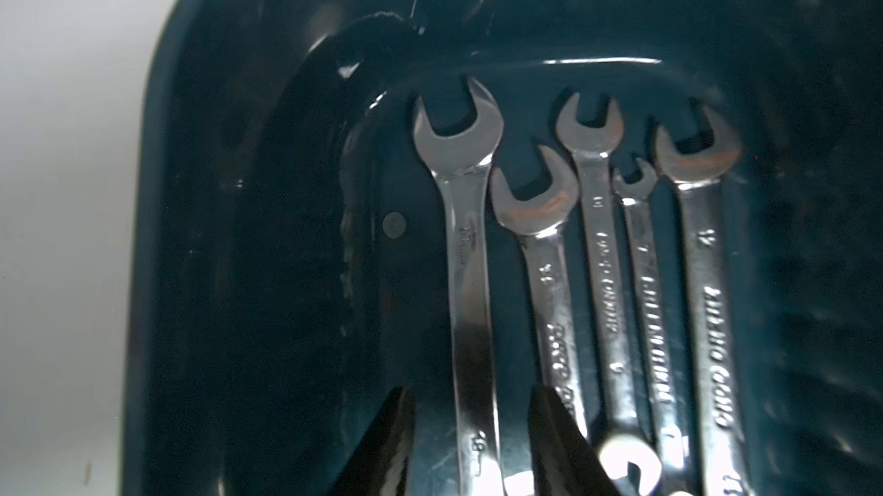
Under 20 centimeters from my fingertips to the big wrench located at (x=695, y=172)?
yes
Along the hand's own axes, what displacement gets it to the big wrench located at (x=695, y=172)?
7.4 centimeters to the right, 4.3 centimeters up, 4.7 centimeters forward
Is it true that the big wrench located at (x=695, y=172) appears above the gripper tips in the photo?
yes
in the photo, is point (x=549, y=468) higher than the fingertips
no
